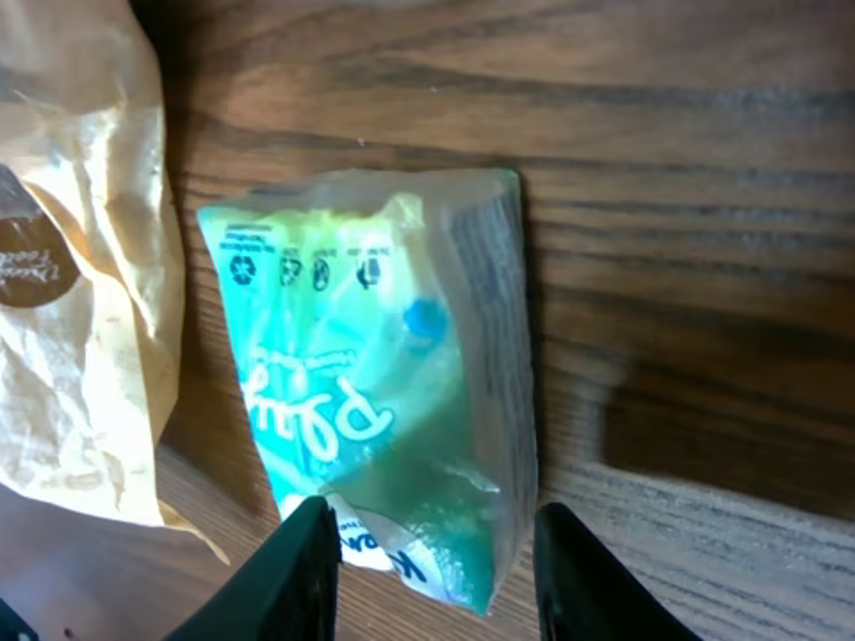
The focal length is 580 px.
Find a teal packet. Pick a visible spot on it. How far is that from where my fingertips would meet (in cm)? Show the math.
Where the fingertips would meet: pixel (449, 530), depth ≈ 9.5 cm
Teal packet: pixel (367, 259), depth ≈ 8.0 cm
Forward = object depth − fingertip depth = 8.0 − 9.5 = -1.5 cm
Right of the fingertips ≈ -1.1 cm
Down from the fingertips ≈ -4.3 cm
Total distance = √(forward² + right² + down²) = √((-1.5)² + (-1.1)² + (-4.3)²) = 4.7 cm
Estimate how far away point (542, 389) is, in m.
0.11
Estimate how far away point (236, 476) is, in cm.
18.4
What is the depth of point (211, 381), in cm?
17.1
